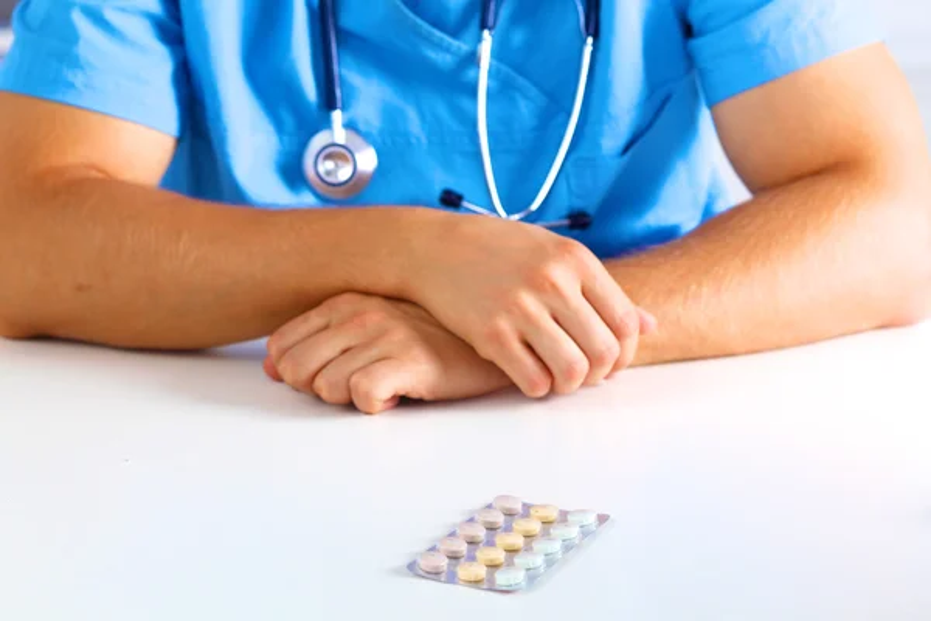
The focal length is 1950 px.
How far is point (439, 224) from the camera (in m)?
1.07
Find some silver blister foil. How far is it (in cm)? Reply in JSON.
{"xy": [511, 555], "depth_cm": 83.2}
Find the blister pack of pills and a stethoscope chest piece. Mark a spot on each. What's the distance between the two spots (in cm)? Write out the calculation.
Blister pack of pills: at (508, 545), depth: about 83.5 cm
Stethoscope chest piece: at (340, 163), depth: about 124.5 cm
Difference in the image plane: about 21.8 cm
Depth difference = 124.5 - 83.5 = 41.0 cm
Straight-line distance = sqrt(difference in the image plane^2 + depth difference^2) = sqrt(21.8^2 + 41.0^2) = 46.4 cm
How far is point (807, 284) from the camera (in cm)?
112.7
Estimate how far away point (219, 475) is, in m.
0.92
